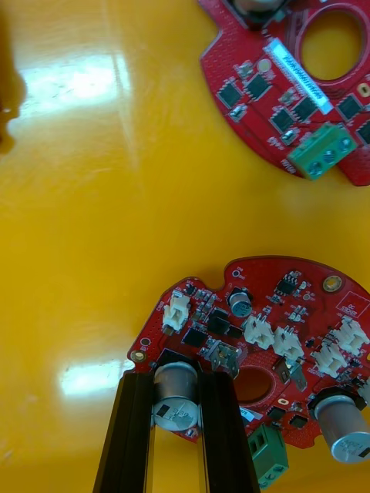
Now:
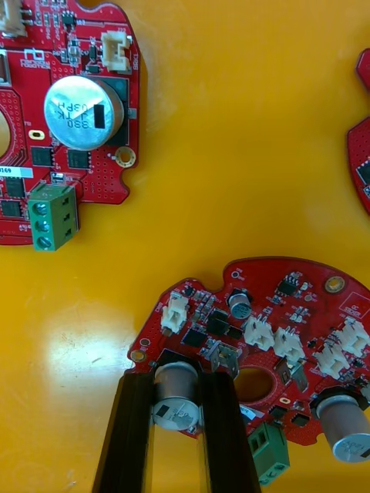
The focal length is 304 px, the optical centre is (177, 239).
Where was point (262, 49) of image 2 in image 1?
out of view
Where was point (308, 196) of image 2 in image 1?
[178, 127]
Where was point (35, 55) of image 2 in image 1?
out of view
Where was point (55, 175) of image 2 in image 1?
out of view
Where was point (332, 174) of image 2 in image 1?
[197, 102]
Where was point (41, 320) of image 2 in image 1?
out of view
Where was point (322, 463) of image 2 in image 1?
hidden
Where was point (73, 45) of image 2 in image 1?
out of view
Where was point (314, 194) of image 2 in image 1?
[183, 125]
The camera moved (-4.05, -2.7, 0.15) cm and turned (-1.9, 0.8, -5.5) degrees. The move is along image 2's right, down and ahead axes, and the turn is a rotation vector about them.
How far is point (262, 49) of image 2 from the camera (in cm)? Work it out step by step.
Match in image 1: out of view, so can't triangulate
Estimated depth: about 8.6 cm
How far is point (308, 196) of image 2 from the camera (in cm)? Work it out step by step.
Match in image 1: (178, 127)
Lens distortion: small
With the camera's turn undone = (178, 127) rotated by (1.9, -0.8, 5.5) degrees = (185, 116)
Shift in x = 185 - 308 = -123 px
Pixels from centre = 185 - 177 = 8 px
Depth = (focal length * move right - pixels from centre * move ahead) / shift = (304 * (-4.05) - 8 * 0.15) / (-123) = (-1231.2 - 1.2) / (-123) = -1232.4 / (-123) = 10.0 cm
